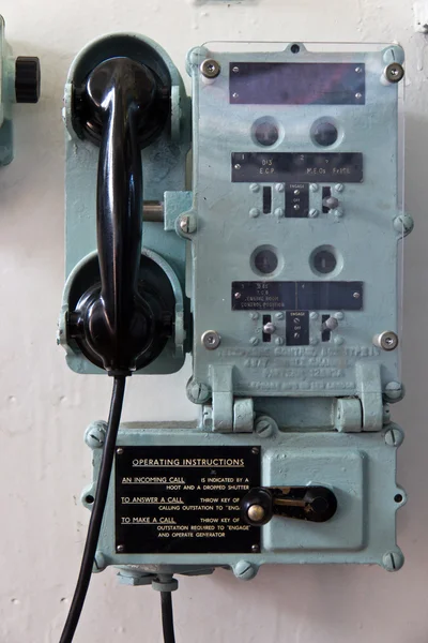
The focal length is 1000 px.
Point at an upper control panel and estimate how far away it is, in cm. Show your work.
Pixel: (297, 217)
Endpoints: (294, 393), (297, 43)
Size in the image = √((297 − 294)² + (393 − 43)²) = 350 px
True size ≈ 25.2 cm
Depth = focal length × true size / size in the image = 1000 × 25.2 / 350 = 72.0 cm
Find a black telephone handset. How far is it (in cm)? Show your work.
Pixel: (119, 215)
Endpoints: (119, 374), (123, 57)
Size in the image = √((123 − 119)² + (374 − 57)²) = 317 px
True size ≈ 22.5 cm
Depth = focal length × true size / size in the image = 1000 × 22.5 / 317 = 71.0 cm
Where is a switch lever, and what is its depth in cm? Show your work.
Pixel: (288, 504)
Endpoints: (241, 506), (336, 502)
Size in the image = √((336 − 241)² + (506 − 502)²) = 95 px
True size ≈ 6.7 cm
Depth = focal length × true size / size in the image = 1000 × 6.7 / 95 = 70.5 cm
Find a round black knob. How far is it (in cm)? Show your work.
Pixel: (27, 79)
Endpoints: (27, 56), (27, 102)
Size in the image = 102 − 56 = 46 px
True size ≈ 3.6 cm
Depth = focal length × true size / size in the image = 1000 × 3.6 / 46 = 78.3 cm
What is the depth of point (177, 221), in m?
0.720
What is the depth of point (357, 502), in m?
0.721
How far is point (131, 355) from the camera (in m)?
0.703
